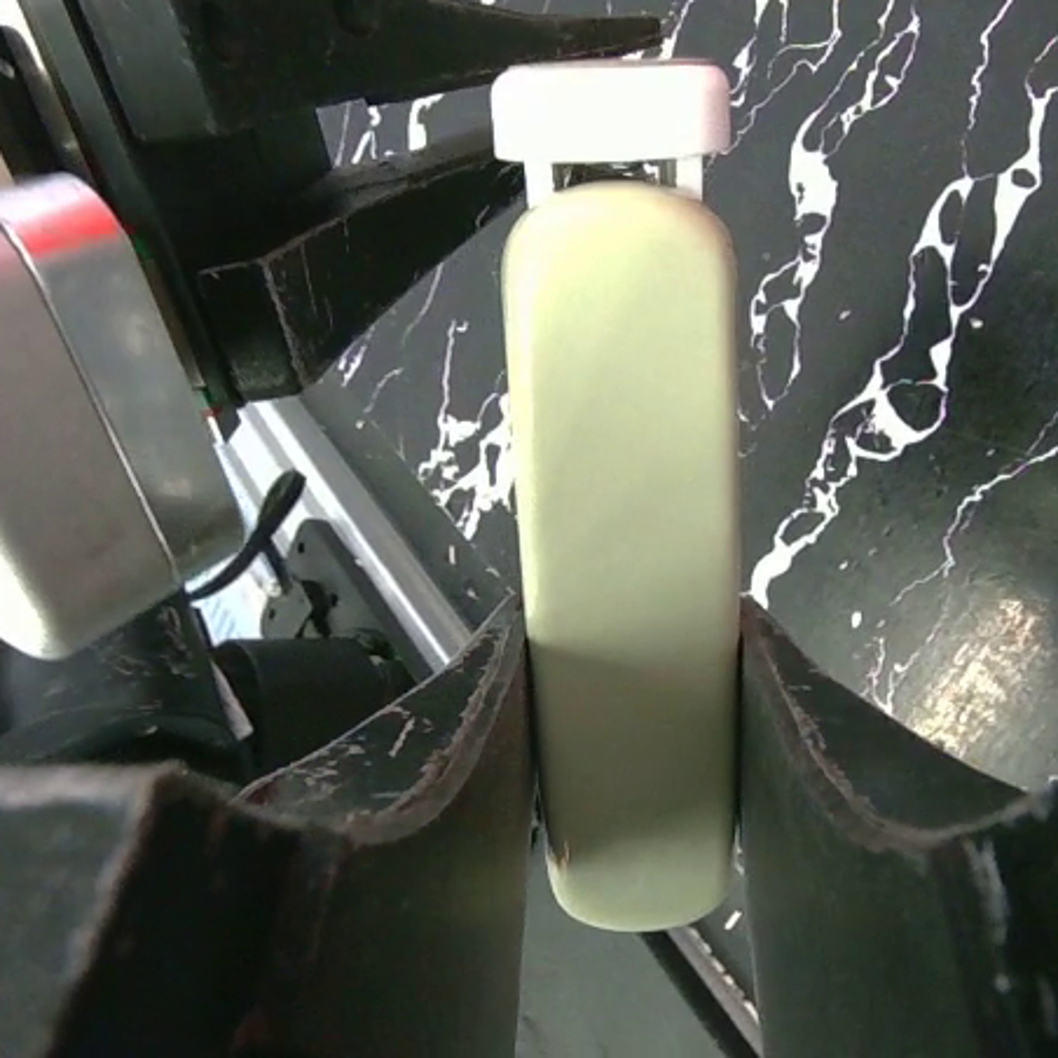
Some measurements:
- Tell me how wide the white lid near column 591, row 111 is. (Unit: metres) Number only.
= 0.011
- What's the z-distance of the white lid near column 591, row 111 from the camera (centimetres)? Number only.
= 10.4
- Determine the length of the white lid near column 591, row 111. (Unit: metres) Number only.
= 0.028
